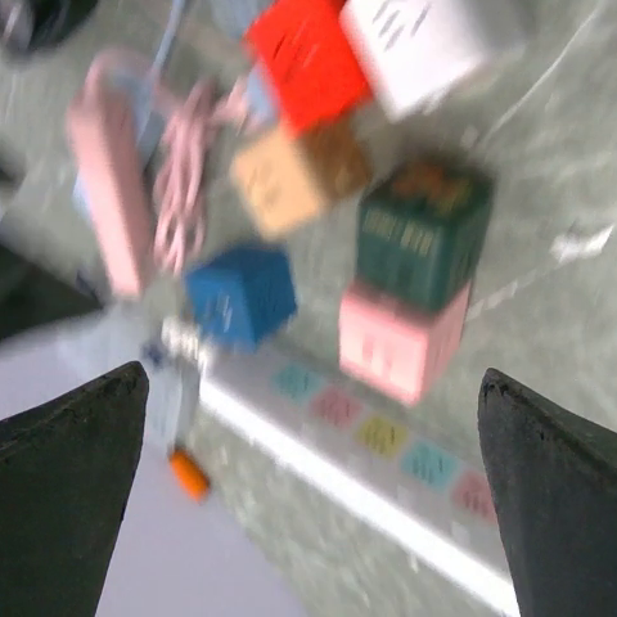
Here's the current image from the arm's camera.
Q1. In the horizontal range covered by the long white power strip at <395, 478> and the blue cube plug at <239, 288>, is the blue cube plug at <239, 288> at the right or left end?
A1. left

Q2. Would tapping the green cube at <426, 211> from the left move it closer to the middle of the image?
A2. no

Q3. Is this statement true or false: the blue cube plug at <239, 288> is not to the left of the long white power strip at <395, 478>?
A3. false

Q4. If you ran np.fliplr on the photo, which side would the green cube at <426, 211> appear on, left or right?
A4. left

